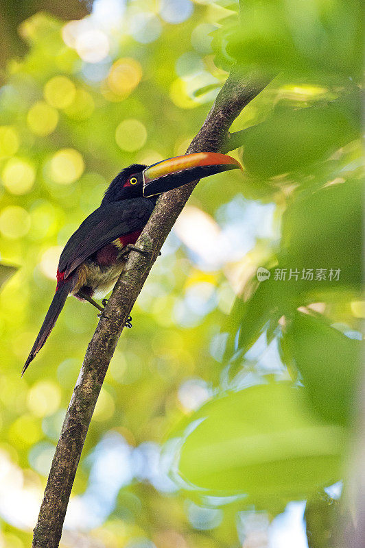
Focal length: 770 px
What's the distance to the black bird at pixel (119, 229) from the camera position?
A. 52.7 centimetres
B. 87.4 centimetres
B. 87.4 centimetres

